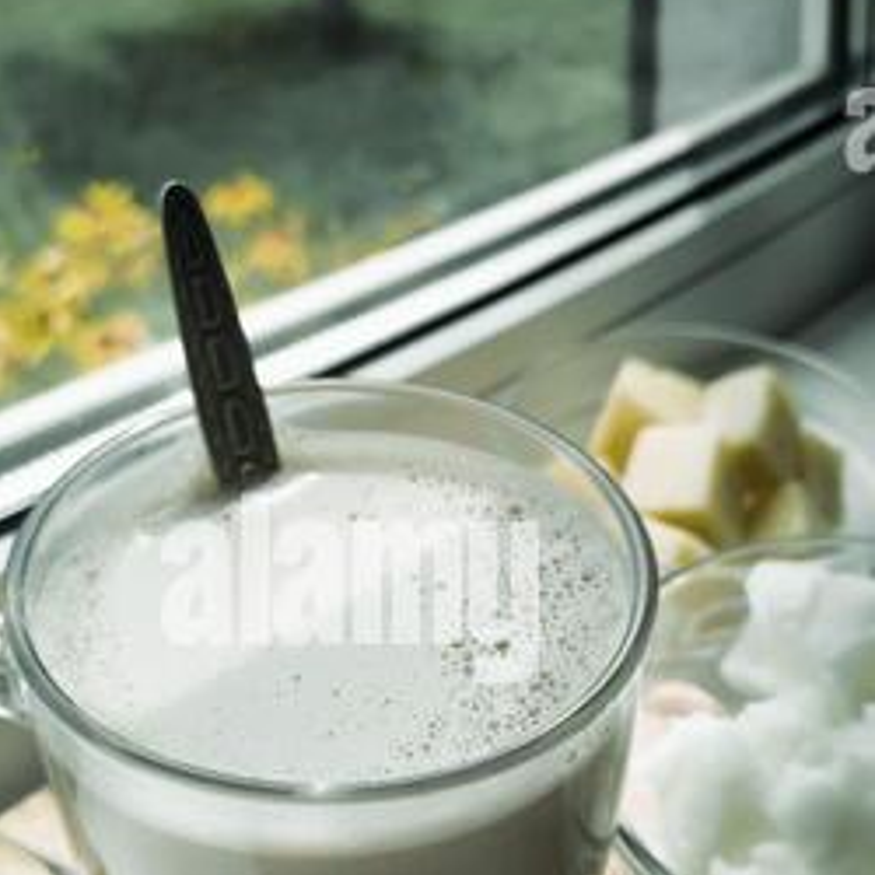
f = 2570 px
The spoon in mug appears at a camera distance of 383 millimetres.
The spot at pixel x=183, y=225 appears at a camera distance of 375 millimetres.
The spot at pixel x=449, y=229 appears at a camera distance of 550 millimetres.
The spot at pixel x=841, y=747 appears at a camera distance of 409 millimetres.
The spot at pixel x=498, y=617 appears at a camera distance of 372 millimetres.
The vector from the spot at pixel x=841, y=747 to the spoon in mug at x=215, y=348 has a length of 119 millimetres.
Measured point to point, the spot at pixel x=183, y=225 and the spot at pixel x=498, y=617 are 73 millimetres apart.
